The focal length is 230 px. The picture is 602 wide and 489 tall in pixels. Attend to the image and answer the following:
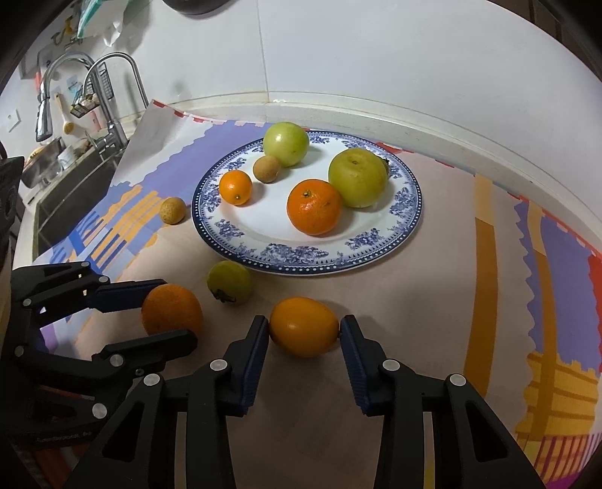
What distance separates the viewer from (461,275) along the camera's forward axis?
15.1 cm

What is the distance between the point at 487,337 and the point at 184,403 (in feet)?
0.59

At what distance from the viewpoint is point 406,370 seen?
72 mm

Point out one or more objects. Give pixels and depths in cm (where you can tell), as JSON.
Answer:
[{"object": "smooth orange citrus", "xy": [304, 325], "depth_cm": 11.0}, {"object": "blue-patterned plate", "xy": [406, 222], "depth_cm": 16.9}, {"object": "colourful patterned mat", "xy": [546, 263]}, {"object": "sink", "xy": [68, 188]}, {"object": "small brown fruit", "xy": [172, 210], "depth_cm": 19.0}, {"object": "large orange", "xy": [171, 310], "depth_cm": 11.1}]

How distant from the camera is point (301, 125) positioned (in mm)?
296

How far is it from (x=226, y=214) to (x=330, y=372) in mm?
151

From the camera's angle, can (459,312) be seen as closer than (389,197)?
Yes

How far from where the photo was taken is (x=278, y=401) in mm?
110

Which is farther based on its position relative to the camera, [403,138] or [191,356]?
[403,138]

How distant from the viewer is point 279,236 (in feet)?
0.58

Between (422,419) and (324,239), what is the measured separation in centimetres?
14.1

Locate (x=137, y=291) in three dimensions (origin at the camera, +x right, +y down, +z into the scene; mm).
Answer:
(-106, 21, 119)

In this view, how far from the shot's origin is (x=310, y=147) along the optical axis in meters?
0.26

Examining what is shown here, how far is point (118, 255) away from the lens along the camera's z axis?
18.5 cm

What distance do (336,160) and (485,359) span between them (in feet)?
0.61

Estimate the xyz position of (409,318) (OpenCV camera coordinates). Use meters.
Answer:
(0.068, 0.039, 0.135)

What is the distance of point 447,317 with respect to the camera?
5.21 inches

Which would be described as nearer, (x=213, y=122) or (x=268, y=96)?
(x=268, y=96)
